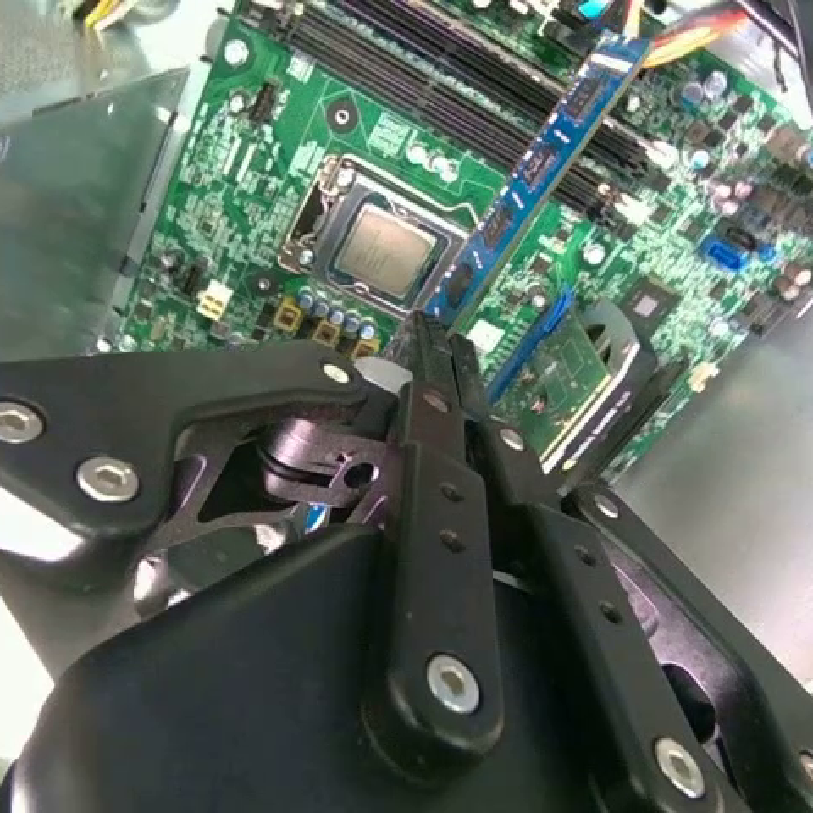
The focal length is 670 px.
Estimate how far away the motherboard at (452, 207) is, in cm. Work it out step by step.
Actual size ≈ 25.2 cm
Edge pixels: (191, 128), (802, 314)
Size in pixels = sqrt((802 - 191)^2 + (314 - 128)^2) = 639 px
Distance from the camera = focal length * actual size / size in pixels = 670 * 25.2 / 639 = 26.4 cm
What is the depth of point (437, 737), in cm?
6.0
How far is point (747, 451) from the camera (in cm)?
26.8
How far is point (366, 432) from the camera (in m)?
0.120
